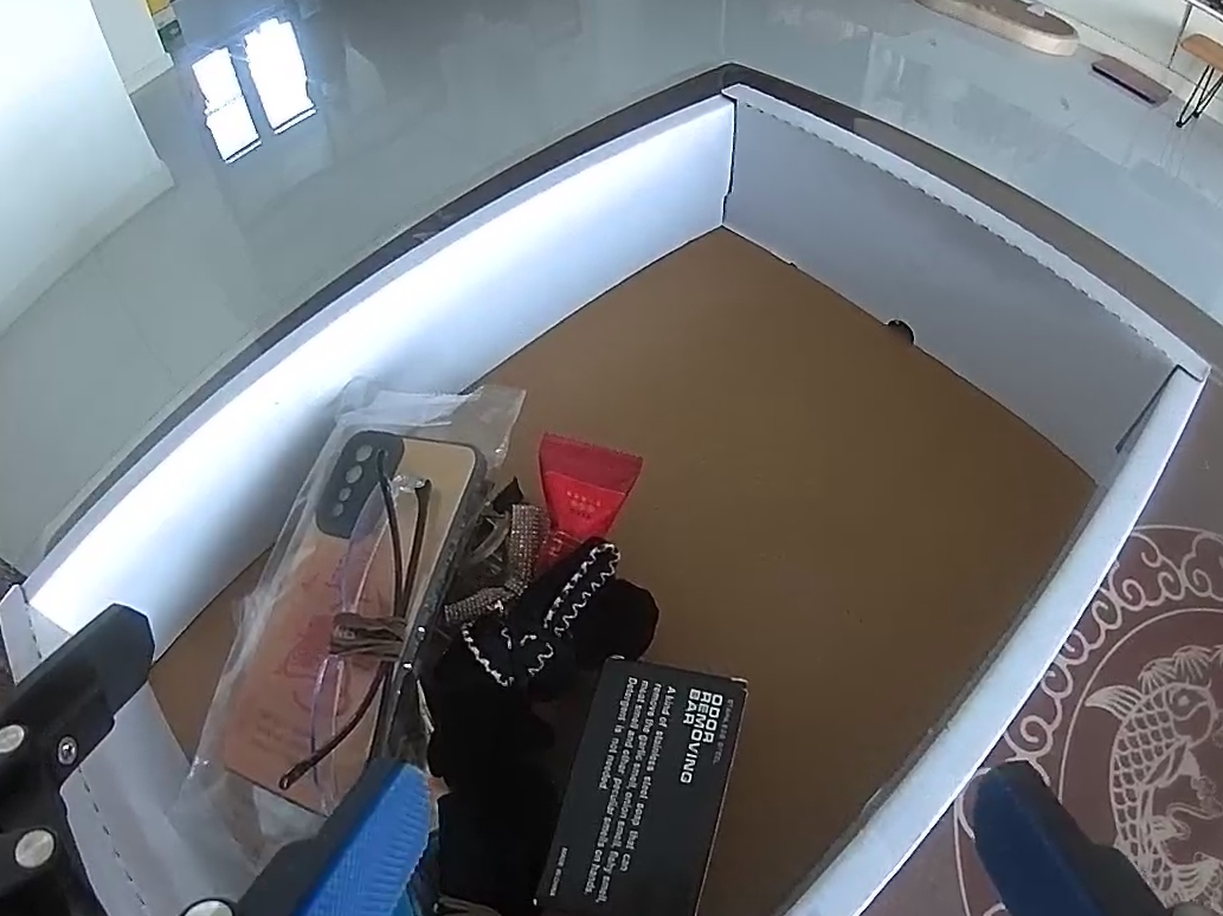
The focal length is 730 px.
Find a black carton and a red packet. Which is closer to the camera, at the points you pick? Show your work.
Black carton: at (652, 795), depth: about 20.4 cm
Red packet: at (590, 481), depth: about 23.4 cm
Comparison: 20.4 < 23.4
Answer: black carton
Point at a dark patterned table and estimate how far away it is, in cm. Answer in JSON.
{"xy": [1217, 760], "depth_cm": 24.0}
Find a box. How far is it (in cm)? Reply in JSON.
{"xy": [1061, 571], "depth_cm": 18.5}
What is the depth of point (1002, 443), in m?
0.297
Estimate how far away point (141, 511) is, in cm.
18.9
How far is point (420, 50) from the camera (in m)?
1.531
